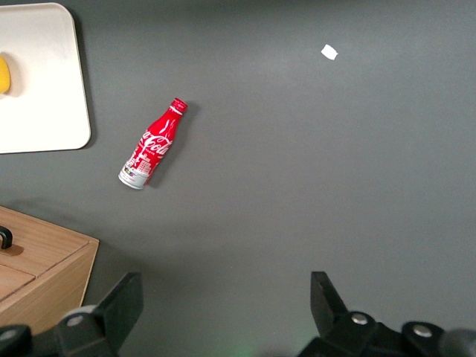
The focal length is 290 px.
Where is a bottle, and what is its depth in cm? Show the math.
Position in the image: (152, 145)
Endpoints: (127, 186), (182, 101)
Span in the image = √((182 - 127)² + (186 - 101)²) = 101 px
Real span ≈ 18.9 cm
Depth = focal length · real span / span in the image = 290 · 18.9 / 101 = 54.3 cm
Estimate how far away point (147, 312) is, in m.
0.638
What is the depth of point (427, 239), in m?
0.596
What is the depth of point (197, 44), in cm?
54.0
